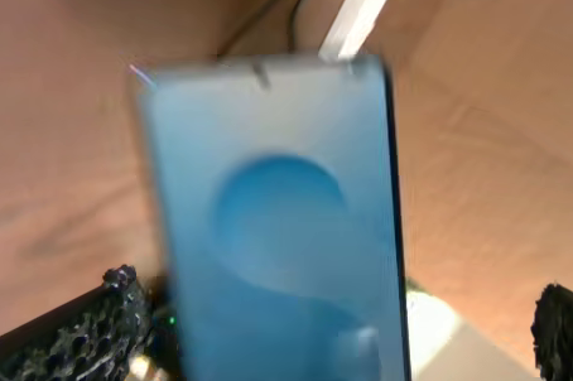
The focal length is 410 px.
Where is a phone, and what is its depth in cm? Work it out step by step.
Location: (269, 128)
Edge pixels: (165, 233), (399, 217)
Size in pixels = √((399 - 165)² + (233 - 217)²) = 235 px
Actual size ≈ 7.0 cm
Distance from the camera = focal length × actual size / size in pixels = 410 × 7.0 / 235 = 12.2 cm
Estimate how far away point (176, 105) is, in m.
0.111
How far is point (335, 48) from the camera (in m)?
0.451
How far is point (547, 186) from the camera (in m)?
0.802
